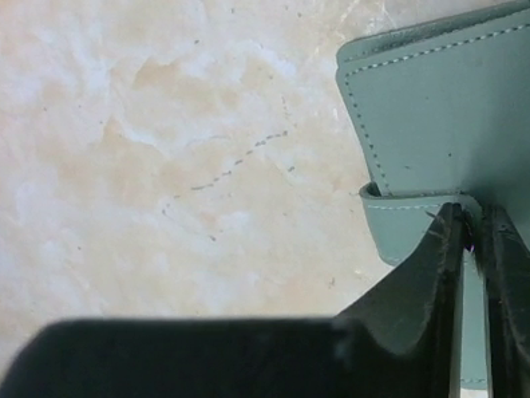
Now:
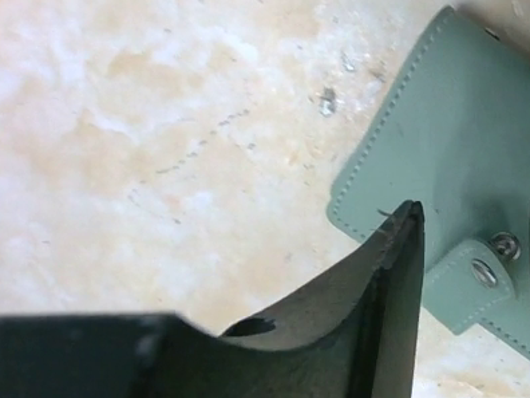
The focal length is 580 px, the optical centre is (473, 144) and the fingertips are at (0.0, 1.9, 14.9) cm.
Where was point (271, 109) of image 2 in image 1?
[312, 132]
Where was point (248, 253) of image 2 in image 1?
[288, 274]
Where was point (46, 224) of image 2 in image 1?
[78, 231]
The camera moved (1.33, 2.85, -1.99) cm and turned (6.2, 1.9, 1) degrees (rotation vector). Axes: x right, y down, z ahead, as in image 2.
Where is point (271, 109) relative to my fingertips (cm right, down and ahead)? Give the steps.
Match in image 1: (312, 132)
Lens distortion: small
Without the rotation = (312, 132) rotated by (-6.2, -1.9, -1) degrees = (291, 198)
Shift in y = 198 - 109 = 89 px
Pixels from centre = 198 - 144 = 54 px
Depth = (focal length * move down - pixels from centre * move ahead) / shift = (580 * 2.85 - 54 * (-1.99)) / 89 = (1653 - (-107.46)) / 89 = 1760.46 / 89 = 19.8 cm
Right of the camera = (x - centre x) * depth / focal length = (271 - 473) * 19.8 / 580 = -6.9 cm
Down from the camera = (y - centre y) * depth / focal length = (109 - 144) * 19.8 / 580 = -1.2 cm
From the fingertips = (right, down, depth) - fingertips = (-6.9, -1.2, 19.8) - (0.0, 1.9, 14.9) = (-6.9, -3.1, 4.9) cm
Between the fingers? no
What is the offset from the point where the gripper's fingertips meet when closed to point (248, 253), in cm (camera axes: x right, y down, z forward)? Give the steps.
Match in image 1: (288, 274)
Lens distortion: small
Without the rotation = (288, 274) rotated by (-6.2, -1.9, -1) degrees = (263, 347)
Shift in y = 347 - 253 = 94 px
Pixels from centre = 347 - 144 = 203 px
Depth = (focal length * move down - pixels from centre * move ahead) / shift = (580 * 2.85 - 203 * (-1.99)) / 94 = (1653 - (-403.97)) / 94 = 2056.97 / 94 = 21.9 cm
Right of the camera = (x - centre x) * depth / focal length = (248 - 473) * 21.9 / 580 = -8.5 cm
Down from the camera = (y - centre y) * depth / focal length = (253 - 144) * 21.9 / 580 = 4.1 cm
From the fingertips = (right, down, depth) - fingertips = (-8.5, 4.1, 21.9) - (0.0, 1.9, 14.9) = (-8.5, 2.2, 7.0) cm
Between the fingers? no
